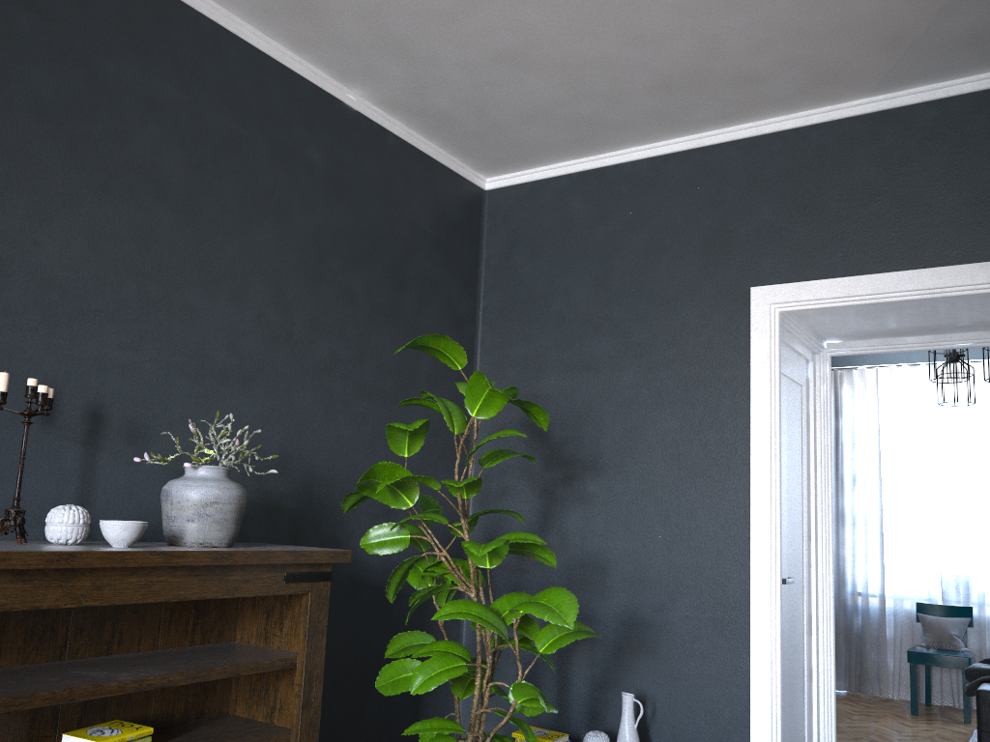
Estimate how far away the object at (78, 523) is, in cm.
223.1
